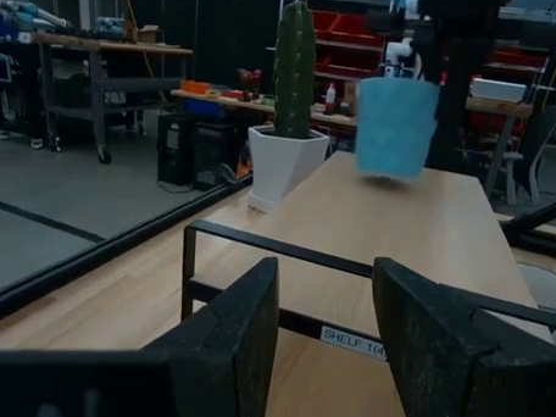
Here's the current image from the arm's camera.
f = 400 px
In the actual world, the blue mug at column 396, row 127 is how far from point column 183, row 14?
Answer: ~446.2 centimetres
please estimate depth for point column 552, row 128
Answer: ~246.2 centimetres
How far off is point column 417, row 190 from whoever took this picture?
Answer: ~43.4 centimetres
